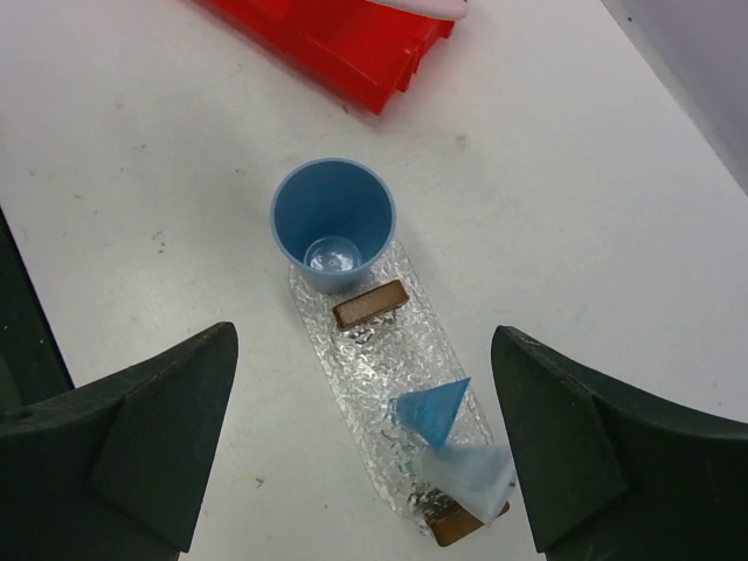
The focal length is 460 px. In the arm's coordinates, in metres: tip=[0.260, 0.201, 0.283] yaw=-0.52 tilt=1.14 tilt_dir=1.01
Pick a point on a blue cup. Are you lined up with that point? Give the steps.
Blue cup: pixel (333, 209)
Going straight down, the gripper lands at: (339, 380)
Offset right in the image: about -0.010 m
Offset up in the image: about 0.140 m
Image right, in the arm's axes = (cos(yaw), sin(yaw)) = (cos(-0.52), sin(-0.52)) = (0.868, -0.497)
Image up, in the arm's axes = (-sin(yaw), cos(yaw)) = (0.497, 0.868)
Move = offset right * image right + offset up * image up = -0.010 * (0.868, -0.497) + 0.140 * (0.497, 0.868) = (0.061, 0.126) m
Target = tip + move = (0.260, 0.201) + (0.061, 0.126) = (0.321, 0.327) m
Length of the move = sqrt(0.061^2 + 0.126^2) = 0.140 m
Lined up (within 0.02 m)? 0.140 >= 0.02, so no
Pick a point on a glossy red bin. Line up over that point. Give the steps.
Glossy red bin: pixel (362, 47)
Going straight down, the gripper lands at: (339, 380)
Offset right in the image: about 0.017 m
Offset up in the image: about 0.359 m
Image right, in the arm's axes = (cos(yaw), sin(yaw)) = (cos(-0.52), sin(-0.52)) = (0.868, -0.497)
Image up, in the arm's axes = (-sin(yaw), cos(yaw)) = (0.497, 0.868)
Move = offset right * image right + offset up * image up = 0.017 * (0.868, -0.497) + 0.359 * (0.497, 0.868) = (0.193, 0.303) m
Target = tip + move = (0.260, 0.201) + (0.193, 0.303) = (0.453, 0.504) m
Length of the move = sqrt(0.193^2 + 0.303^2) = 0.359 m
Already lined up (within 0.02 m)? 0.359 >= 0.02, so no
